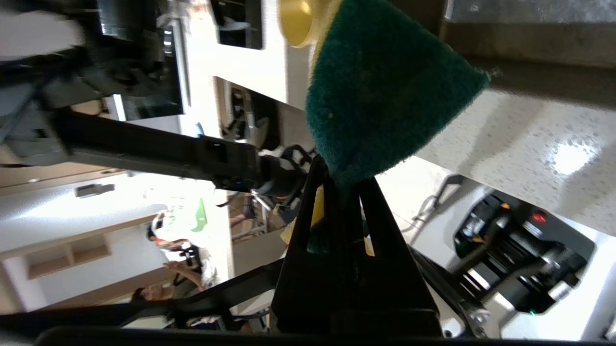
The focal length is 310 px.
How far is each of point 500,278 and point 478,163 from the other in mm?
744

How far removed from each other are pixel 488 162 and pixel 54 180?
12.204 ft

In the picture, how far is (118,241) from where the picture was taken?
442.1 cm

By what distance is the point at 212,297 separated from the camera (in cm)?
29.9

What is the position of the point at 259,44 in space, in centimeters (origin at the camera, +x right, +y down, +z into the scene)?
(-11.7, -30.2, 72.1)

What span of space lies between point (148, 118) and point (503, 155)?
139.1 centimetres

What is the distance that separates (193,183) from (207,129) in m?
0.372

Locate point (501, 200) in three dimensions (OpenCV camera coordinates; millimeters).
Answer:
(607, 80, 978)

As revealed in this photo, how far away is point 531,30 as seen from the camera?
0.456 meters

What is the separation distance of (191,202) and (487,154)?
58.94 inches

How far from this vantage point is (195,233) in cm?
161.9

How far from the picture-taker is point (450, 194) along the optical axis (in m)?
1.100

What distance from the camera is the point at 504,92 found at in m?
0.305

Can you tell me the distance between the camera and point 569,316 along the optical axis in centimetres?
86.1

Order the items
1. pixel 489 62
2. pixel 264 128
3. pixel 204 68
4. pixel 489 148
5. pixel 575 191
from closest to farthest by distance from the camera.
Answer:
pixel 575 191
pixel 489 148
pixel 489 62
pixel 204 68
pixel 264 128

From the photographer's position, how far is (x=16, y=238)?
272.5cm

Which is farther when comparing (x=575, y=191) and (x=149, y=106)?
(x=149, y=106)

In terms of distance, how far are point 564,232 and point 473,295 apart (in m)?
0.299

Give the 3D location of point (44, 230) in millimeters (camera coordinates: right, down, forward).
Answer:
(-2449, 514, 2843)

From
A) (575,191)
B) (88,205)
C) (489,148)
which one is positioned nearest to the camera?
(575,191)

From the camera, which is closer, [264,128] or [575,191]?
[575,191]

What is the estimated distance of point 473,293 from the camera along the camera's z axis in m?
0.875

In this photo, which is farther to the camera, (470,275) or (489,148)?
(470,275)
